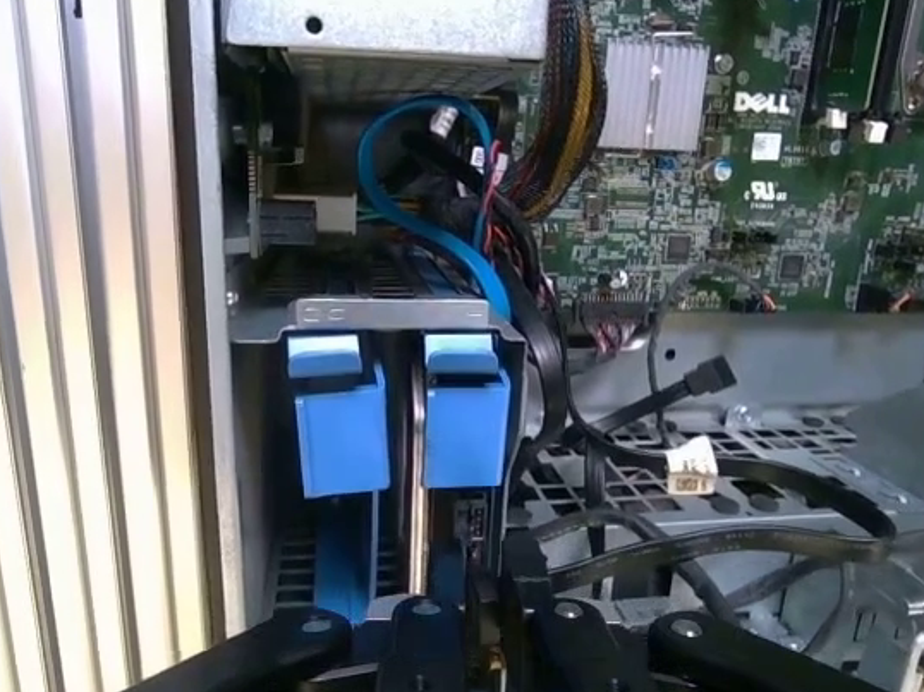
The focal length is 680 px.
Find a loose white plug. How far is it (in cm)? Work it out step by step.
Pixel: (689, 467)
Edges: (667, 467), (717, 464)
Size in pixels = sqrt((717 - 667)^2 + (467 - 464)^2) = 50 px
True size: about 1.3 cm
Distance = focal length * true size / size in pixels = 680 * 1.3 / 50 = 17.7 cm
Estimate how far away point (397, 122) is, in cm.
21.5
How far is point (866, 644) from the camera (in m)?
0.219
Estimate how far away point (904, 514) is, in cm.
26.2
